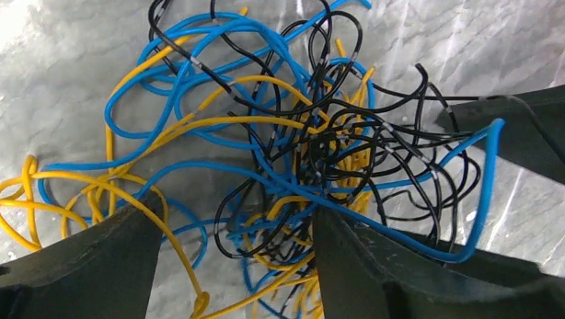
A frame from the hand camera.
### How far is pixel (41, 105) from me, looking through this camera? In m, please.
0.122

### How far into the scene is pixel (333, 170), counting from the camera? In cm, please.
14.7

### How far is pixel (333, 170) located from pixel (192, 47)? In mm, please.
66

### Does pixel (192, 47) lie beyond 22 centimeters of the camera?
No

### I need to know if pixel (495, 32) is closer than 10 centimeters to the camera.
No

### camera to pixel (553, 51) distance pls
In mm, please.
207

